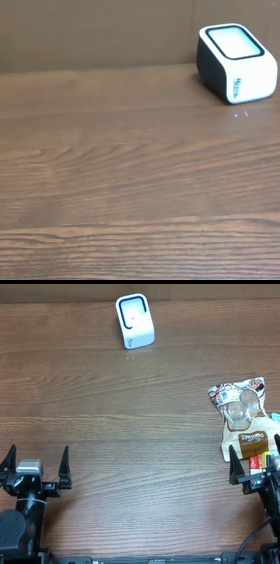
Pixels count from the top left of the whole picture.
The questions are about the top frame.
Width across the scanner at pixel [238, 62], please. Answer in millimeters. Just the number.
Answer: 117
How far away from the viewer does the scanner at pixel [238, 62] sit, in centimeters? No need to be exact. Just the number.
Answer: 46
